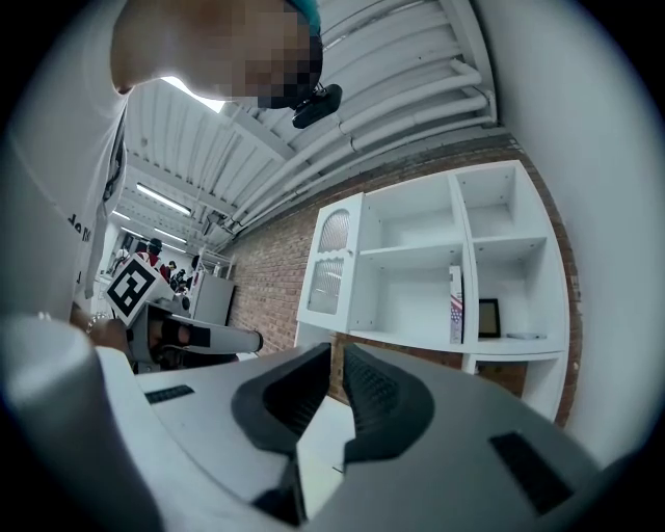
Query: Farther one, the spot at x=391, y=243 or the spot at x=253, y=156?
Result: spot at x=253, y=156
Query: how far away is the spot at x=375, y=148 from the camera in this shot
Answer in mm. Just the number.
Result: 1029
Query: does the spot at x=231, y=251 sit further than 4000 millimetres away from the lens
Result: No
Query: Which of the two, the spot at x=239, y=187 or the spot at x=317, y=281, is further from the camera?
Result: spot at x=239, y=187
